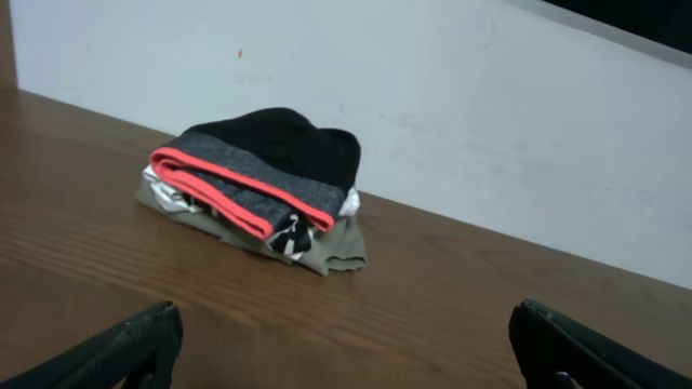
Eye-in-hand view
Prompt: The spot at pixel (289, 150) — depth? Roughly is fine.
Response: approx. 16 in

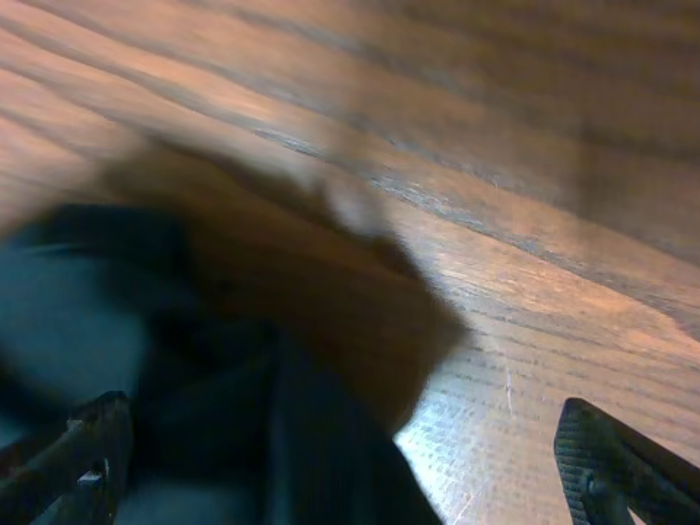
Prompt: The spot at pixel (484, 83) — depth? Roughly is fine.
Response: approx. 5 in

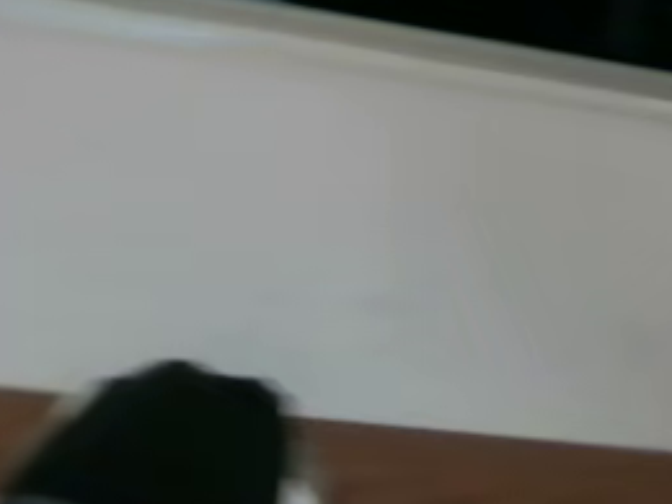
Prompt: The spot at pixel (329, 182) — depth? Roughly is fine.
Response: approx. 27 in

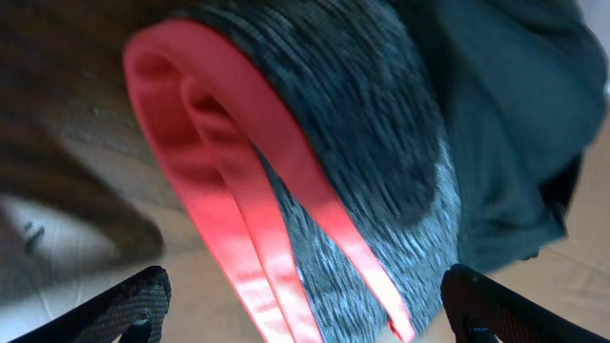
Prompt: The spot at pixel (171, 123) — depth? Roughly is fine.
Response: approx. 3 in

